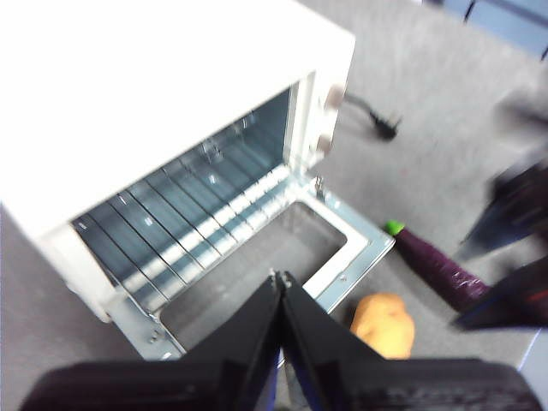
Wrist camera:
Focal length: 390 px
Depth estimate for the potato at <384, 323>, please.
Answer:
approx. 0.397 m
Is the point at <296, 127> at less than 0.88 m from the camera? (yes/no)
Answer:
yes
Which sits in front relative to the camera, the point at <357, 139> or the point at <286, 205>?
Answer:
the point at <286, 205>
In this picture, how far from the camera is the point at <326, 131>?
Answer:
approx. 0.504 m
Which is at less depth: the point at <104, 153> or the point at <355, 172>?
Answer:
the point at <104, 153>
